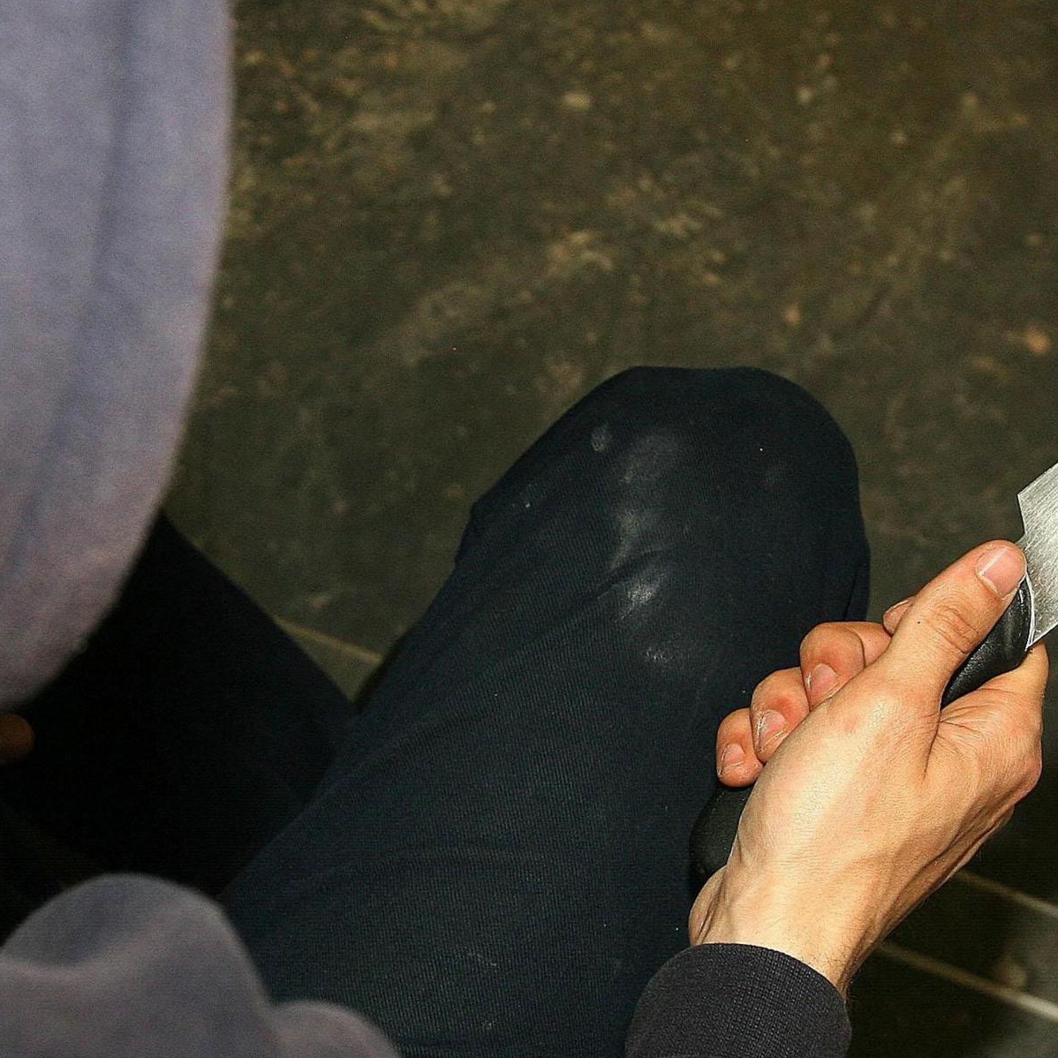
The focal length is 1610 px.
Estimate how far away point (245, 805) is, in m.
0.519
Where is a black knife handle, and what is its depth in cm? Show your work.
Position in the image: (961, 684)
Endpoints: (694, 852), (1033, 608)
Apparent size = sqrt((1033 - 694)**2 + (852 - 608)**2) = 418 px
Physical size ~ 11.8 cm
Distance = focal length * physical size / apparent size = 1610 * 11.8 / 418 = 45.4 cm
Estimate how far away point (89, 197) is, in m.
0.243
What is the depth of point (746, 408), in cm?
52.7
